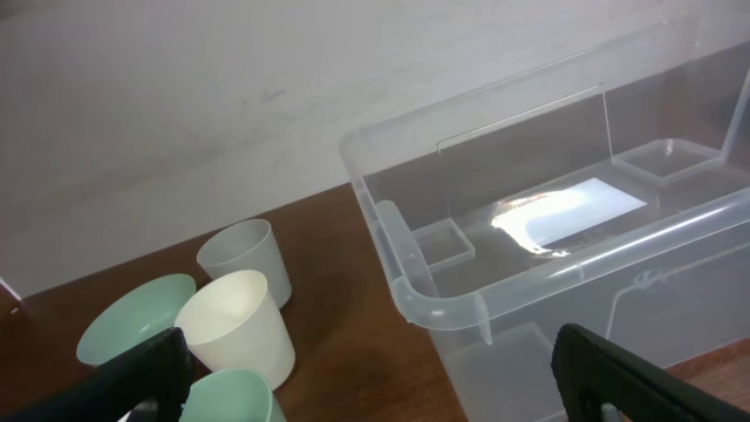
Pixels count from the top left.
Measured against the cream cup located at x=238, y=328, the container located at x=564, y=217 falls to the right in the image.
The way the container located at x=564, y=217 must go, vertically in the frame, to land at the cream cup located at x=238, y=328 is down.
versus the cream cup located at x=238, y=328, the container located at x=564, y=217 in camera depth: farther
